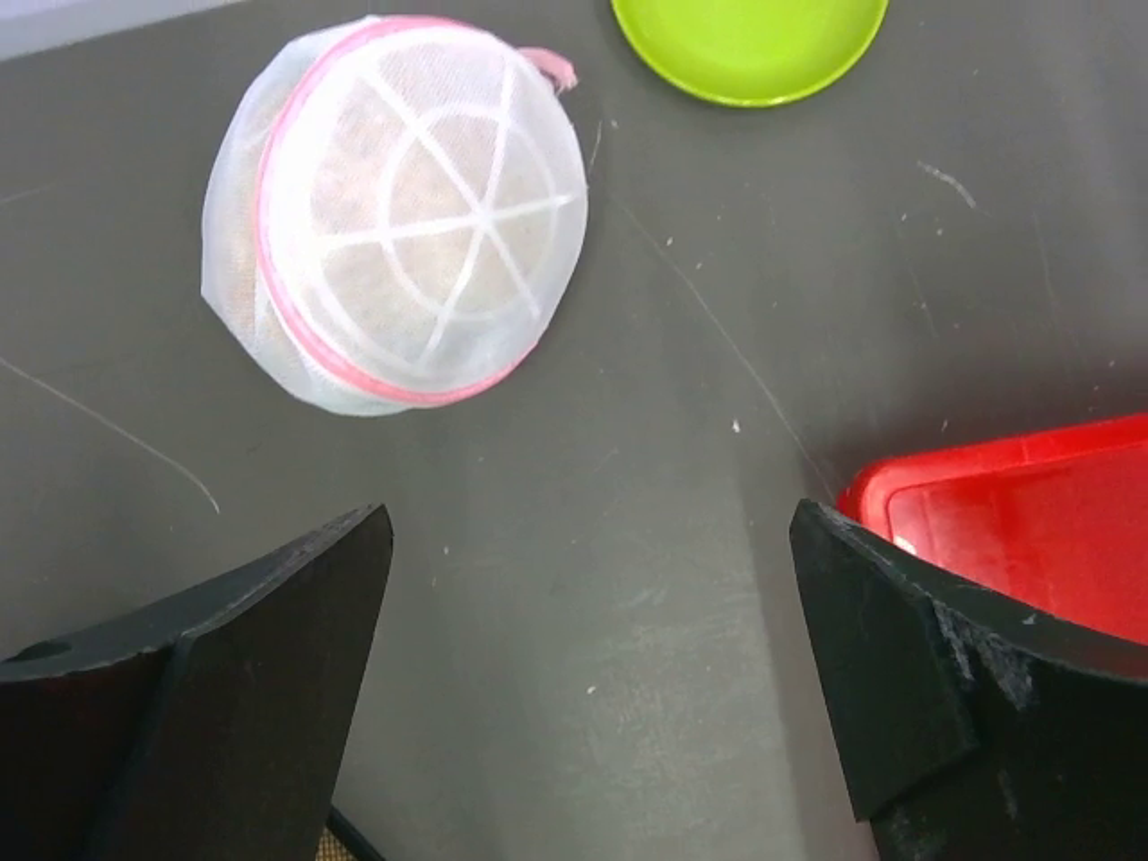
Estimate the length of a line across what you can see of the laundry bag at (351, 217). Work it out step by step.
True span ≈ 18.1 cm
Edge pixels: (203, 217), (587, 217)
Span in the image = 587 − 203 = 384 px
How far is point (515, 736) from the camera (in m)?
0.370
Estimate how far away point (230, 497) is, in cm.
37.7
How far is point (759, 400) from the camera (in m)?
0.378
